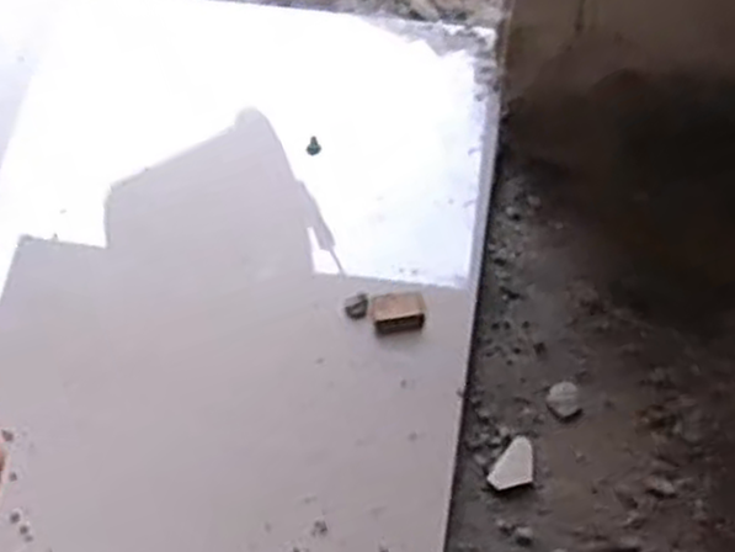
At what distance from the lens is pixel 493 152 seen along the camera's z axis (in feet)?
2.448

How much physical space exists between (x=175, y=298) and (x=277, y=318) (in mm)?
79

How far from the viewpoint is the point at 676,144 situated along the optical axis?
0.712 m

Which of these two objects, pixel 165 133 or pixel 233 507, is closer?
pixel 233 507

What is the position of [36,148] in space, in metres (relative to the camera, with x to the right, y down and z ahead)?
(-0.270, -0.104, 0.774)

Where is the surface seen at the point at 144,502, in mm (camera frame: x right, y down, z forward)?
(-150, 152, 639)

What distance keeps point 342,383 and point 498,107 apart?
0.855ft

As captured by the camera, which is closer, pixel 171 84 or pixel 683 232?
pixel 683 232

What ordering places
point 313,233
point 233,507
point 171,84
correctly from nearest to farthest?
1. point 233,507
2. point 313,233
3. point 171,84

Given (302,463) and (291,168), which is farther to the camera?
(291,168)

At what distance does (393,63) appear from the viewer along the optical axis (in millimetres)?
782

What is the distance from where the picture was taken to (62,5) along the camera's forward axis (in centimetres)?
85.0

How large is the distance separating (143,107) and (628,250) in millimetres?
407

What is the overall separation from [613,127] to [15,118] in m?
0.484

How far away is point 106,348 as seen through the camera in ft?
2.262

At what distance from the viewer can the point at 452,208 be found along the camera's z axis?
72.1 centimetres

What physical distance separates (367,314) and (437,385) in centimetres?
7.2

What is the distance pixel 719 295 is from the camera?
707mm

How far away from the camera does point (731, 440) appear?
67.7 cm

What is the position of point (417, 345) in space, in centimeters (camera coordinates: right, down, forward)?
(3.6, 5.0, 68.2)

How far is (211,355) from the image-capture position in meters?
0.686

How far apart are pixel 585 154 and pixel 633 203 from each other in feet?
0.173

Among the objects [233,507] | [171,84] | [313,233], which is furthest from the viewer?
[171,84]
